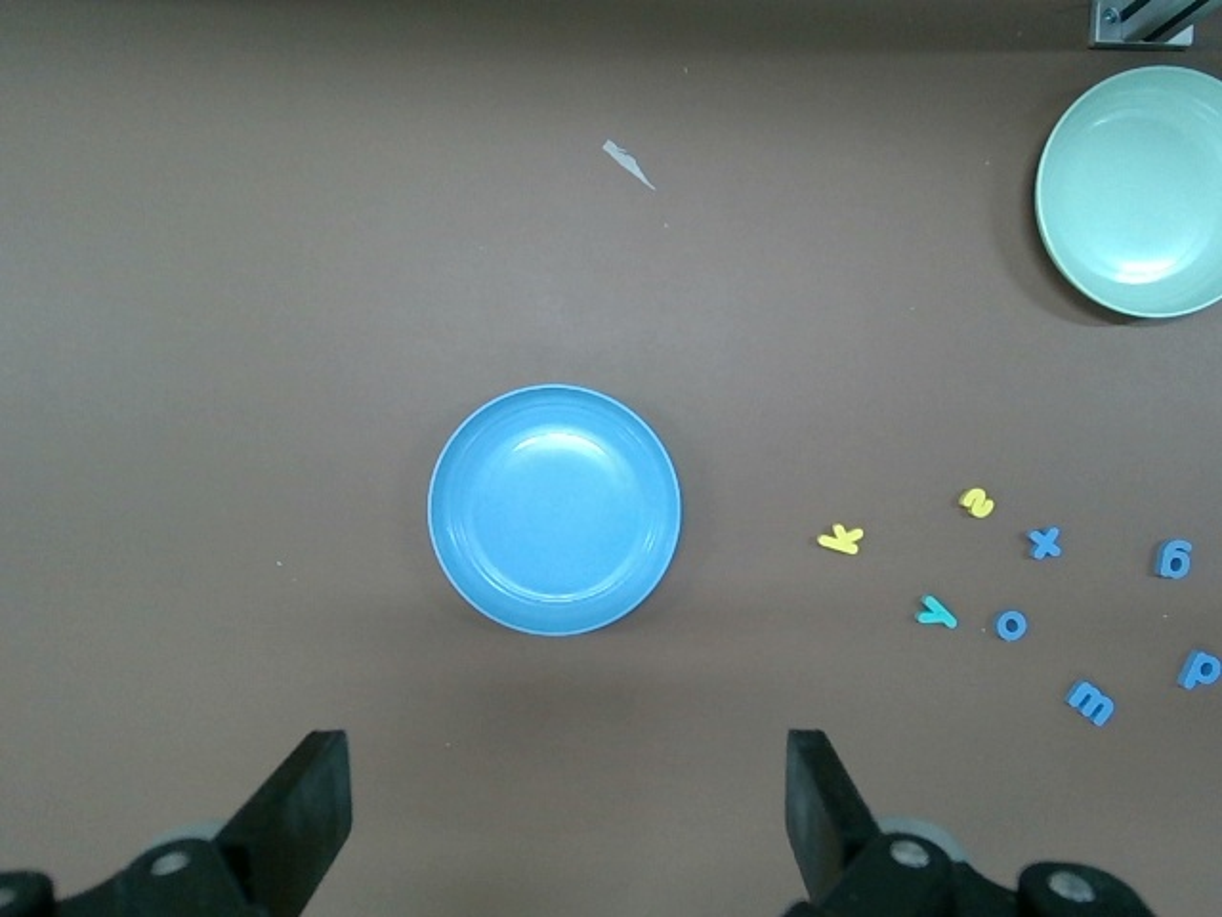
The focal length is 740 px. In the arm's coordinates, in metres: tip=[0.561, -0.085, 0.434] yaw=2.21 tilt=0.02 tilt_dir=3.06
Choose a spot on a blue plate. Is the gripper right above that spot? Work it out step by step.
Blue plate: at (554, 507)
Where the gripper would land: (596, 507)
Gap right in the picture ≈ -0.034 m
Gap up in the picture ≈ 0.000 m
Picture right, in the arm's axes = (cos(yaw), sin(yaw)) = (cos(2.21), sin(2.21)) = (-0.597, 0.803)
Picture up, in the arm's axes = (-sin(yaw), cos(yaw)) = (-0.803, -0.597)
Move = gap right · picture right + gap up · picture up = -0.034 · (-0.597, 0.803) + 0.000 · (-0.803, -0.597) = (0.020, -0.027) m
Goal = tip + move = (0.561, -0.085) + (0.020, -0.027) = (0.581, -0.112) m
Distance to move = √(0.020² + (-0.027)²) = 0.034 m
Lined up (within 0.02 m)? 0.034 ≥ 0.02, so no
